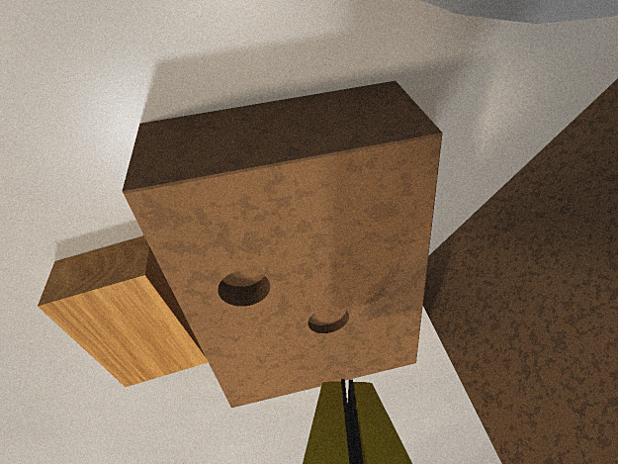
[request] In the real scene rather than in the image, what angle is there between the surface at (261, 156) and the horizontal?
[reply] 90 deg.
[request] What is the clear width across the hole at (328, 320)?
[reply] 1.4 centimetres.
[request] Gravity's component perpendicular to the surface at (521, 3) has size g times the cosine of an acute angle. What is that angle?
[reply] 11 deg.
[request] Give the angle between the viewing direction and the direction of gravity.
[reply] 40 deg.
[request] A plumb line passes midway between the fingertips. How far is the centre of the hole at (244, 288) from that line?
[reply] 3.4 centimetres.
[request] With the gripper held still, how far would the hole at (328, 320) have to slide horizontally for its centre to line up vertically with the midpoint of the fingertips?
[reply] 0.2 centimetres.
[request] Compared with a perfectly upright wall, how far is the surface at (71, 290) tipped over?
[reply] 1 deg.
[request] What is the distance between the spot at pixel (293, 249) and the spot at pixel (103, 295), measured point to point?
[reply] 6.5 centimetres.
